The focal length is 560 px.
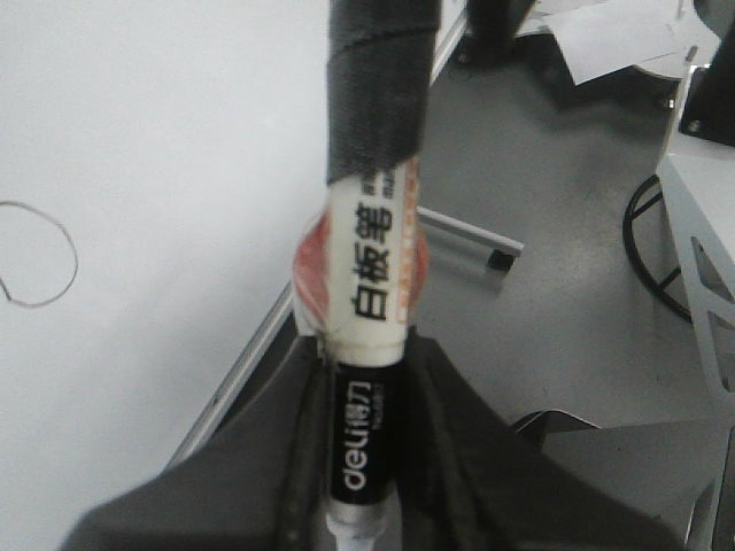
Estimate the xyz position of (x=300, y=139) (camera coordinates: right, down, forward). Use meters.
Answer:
(-0.057, -0.092, 0.467)

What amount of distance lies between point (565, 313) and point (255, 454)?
49.30 inches

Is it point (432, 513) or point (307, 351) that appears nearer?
point (432, 513)

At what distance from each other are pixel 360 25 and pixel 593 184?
1487mm

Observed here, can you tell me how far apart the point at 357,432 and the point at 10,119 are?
30.7 cm

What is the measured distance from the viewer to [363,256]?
100 millimetres

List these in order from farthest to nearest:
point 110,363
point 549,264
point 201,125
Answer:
point 549,264 > point 201,125 > point 110,363

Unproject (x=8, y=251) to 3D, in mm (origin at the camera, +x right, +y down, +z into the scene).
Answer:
(-203, 1, 320)

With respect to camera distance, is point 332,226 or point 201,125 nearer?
point 332,226

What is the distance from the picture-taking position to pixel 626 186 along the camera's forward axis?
4.746 ft

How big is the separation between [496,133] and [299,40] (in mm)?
1175

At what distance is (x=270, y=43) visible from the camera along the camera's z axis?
44.1 cm

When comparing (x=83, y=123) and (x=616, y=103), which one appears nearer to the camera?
(x=83, y=123)

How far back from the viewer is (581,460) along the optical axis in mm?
699

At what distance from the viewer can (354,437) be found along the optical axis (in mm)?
107

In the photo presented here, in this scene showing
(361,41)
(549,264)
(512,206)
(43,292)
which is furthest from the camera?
(512,206)

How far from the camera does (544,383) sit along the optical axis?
1149 mm

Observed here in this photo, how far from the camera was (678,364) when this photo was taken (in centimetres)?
116.1

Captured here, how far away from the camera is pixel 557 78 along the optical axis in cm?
166.2

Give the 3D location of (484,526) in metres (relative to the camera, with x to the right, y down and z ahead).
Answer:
(0.013, 0.030, 0.062)

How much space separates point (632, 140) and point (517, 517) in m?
1.660

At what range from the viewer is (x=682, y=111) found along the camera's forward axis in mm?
451

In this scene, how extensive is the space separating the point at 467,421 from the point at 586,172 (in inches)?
59.48
